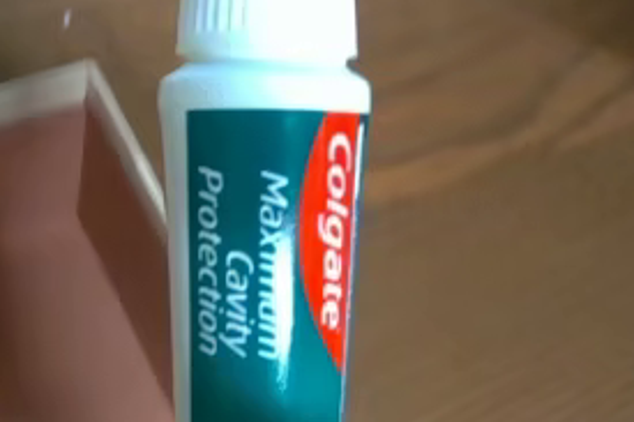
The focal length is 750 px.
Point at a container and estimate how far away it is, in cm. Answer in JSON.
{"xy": [263, 104], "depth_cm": 6.2}
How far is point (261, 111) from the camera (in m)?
0.062
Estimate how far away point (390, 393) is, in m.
0.277
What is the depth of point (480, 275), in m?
0.301
